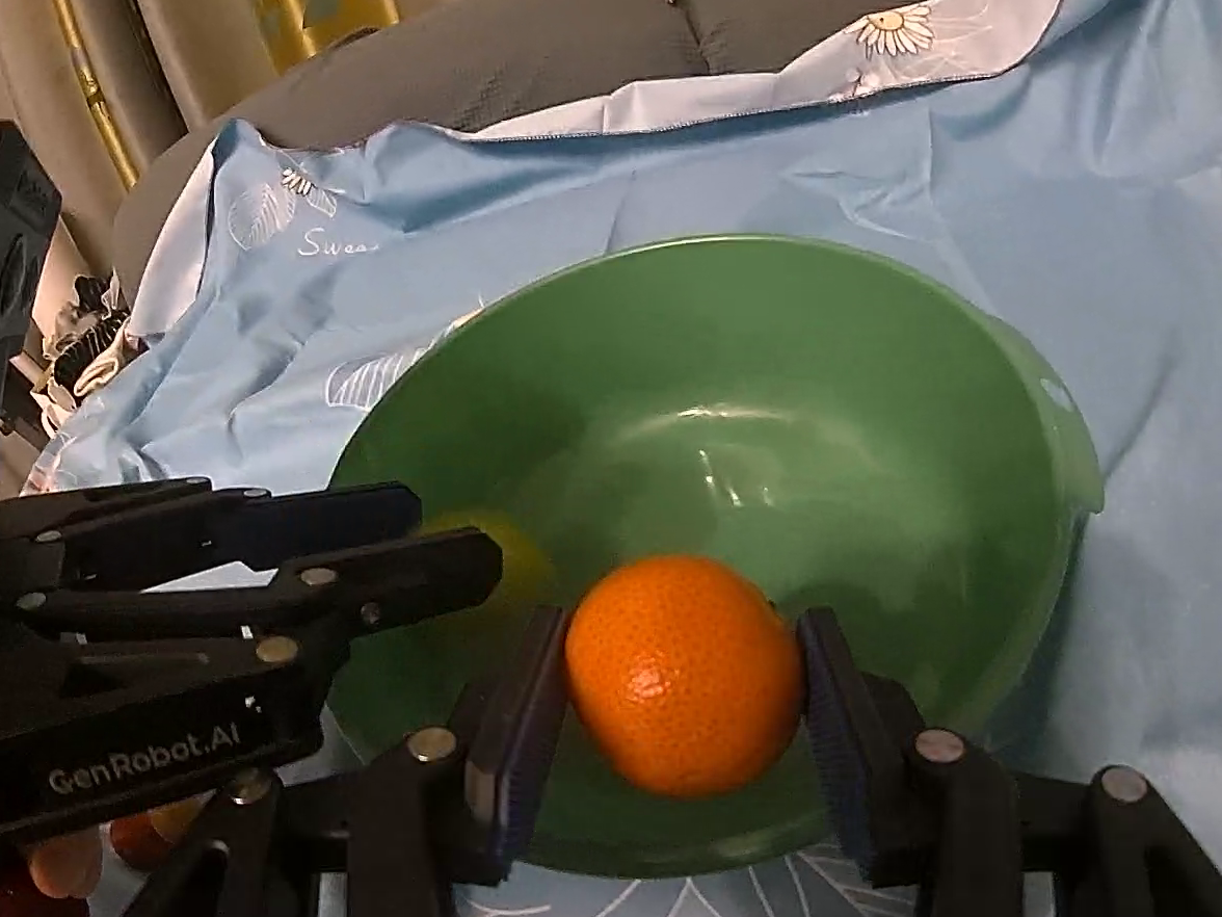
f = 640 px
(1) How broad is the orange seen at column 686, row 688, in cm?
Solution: Approximately 3.9 cm.
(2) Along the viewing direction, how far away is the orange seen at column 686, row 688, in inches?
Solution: Around 3.7 in.
